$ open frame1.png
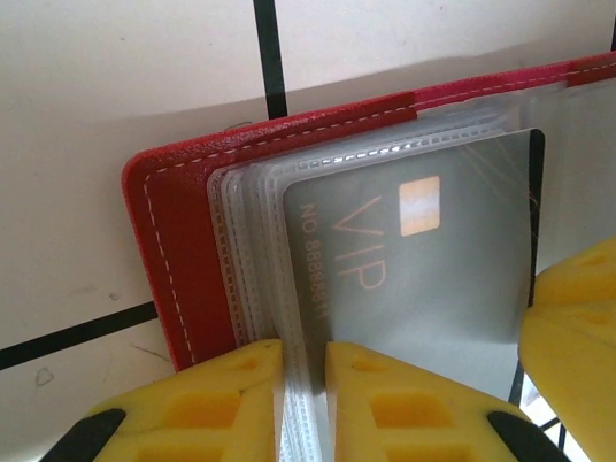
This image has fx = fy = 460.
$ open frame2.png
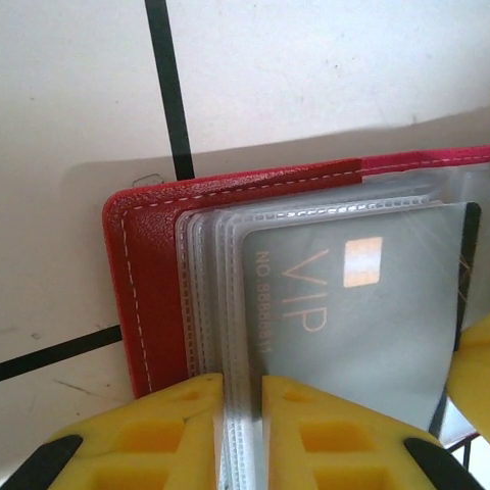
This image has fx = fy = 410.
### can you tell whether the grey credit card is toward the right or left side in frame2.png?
right

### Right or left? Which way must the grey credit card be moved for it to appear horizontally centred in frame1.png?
left

